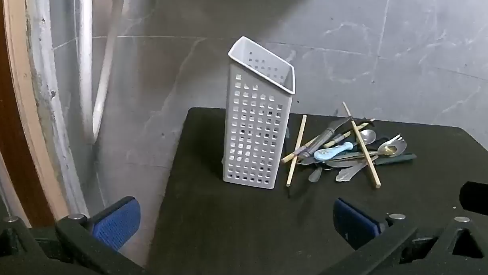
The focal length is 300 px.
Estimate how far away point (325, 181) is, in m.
0.418
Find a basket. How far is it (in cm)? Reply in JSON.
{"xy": [260, 78], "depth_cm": 32.5}
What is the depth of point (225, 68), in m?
0.571
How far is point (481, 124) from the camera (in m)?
0.645
